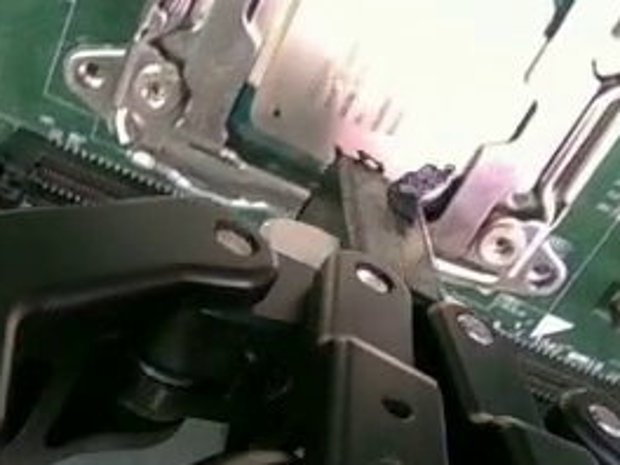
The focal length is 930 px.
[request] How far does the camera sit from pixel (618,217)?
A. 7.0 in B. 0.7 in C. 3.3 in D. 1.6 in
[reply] A
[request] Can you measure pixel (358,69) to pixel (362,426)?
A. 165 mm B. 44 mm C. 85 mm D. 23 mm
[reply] C
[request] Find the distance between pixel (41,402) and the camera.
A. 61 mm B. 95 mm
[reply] B
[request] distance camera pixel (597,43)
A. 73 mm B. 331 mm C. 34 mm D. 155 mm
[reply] D
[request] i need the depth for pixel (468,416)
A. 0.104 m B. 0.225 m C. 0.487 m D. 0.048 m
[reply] A
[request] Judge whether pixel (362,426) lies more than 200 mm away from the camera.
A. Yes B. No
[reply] B
